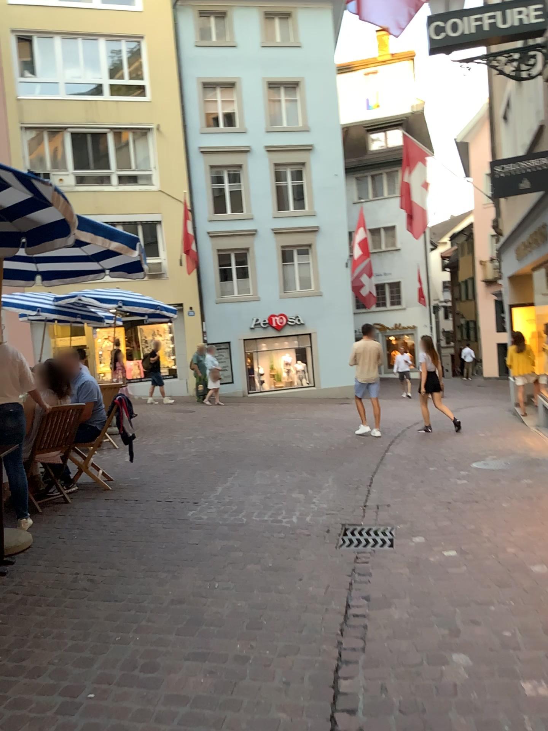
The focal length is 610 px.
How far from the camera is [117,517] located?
473 centimetres

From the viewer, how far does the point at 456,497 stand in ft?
15.8

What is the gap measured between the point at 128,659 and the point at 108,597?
0.68m

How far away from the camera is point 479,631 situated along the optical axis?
269cm

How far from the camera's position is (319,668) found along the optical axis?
8.24ft

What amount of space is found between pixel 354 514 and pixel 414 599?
1595 millimetres

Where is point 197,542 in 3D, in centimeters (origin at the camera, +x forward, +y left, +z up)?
(408, 51, -124)

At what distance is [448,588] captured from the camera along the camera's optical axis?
10.4 ft

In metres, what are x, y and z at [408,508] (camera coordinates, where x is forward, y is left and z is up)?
(4.69, -1.04, -1.16)

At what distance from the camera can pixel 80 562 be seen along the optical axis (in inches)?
148

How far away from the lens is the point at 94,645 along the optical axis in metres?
2.74

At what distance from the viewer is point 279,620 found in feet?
9.66

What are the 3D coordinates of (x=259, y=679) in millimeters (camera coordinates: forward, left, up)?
(2447, 52, -1294)

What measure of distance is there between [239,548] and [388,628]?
138 centimetres

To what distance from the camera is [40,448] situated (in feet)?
16.1
